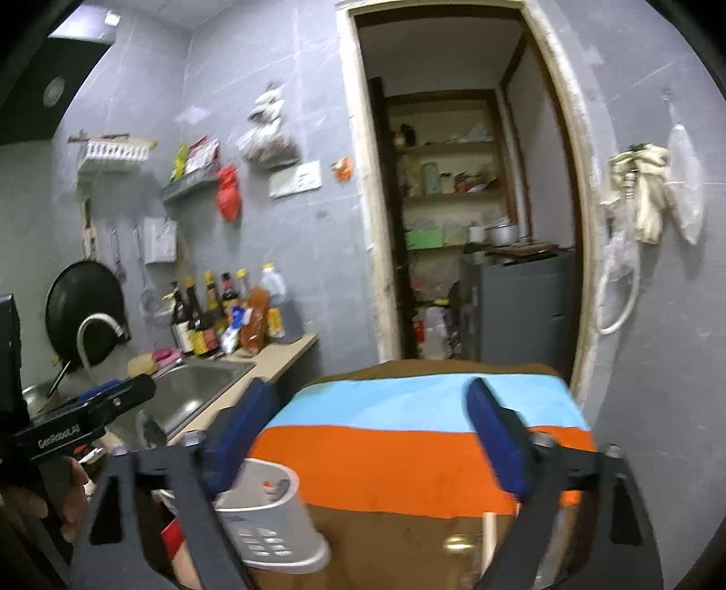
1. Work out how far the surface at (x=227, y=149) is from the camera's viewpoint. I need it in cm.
81.5
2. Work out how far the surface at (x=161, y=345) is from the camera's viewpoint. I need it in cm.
81.2
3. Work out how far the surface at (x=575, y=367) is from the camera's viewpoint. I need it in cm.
81.0
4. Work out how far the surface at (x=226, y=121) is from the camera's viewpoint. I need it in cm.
78.4
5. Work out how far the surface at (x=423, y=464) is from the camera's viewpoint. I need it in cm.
33.4
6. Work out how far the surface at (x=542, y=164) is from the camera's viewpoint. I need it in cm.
119.4
